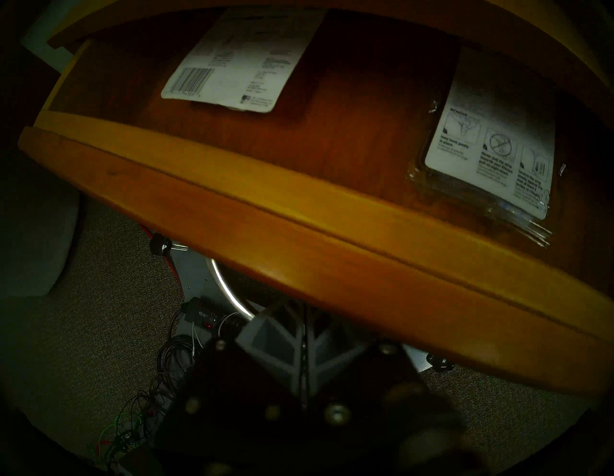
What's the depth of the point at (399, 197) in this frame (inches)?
About 5.1 inches.
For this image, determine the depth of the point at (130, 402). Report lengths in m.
About 0.560 metres.
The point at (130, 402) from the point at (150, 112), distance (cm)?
About 80.4 centimetres.
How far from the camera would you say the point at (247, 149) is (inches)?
About 6.1 inches.
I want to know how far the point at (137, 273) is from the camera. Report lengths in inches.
About 29.7 inches.
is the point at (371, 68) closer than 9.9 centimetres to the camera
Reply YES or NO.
NO.
